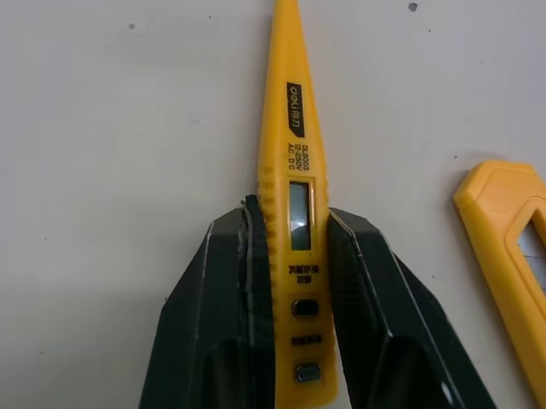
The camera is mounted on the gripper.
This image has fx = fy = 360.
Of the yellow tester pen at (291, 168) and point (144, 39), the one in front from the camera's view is the yellow tester pen at (291, 168).
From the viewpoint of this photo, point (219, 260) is 3 in away.
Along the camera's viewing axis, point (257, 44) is 5 in out.
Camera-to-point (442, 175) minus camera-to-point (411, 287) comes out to 2 in.
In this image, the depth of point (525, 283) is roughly 4 in.
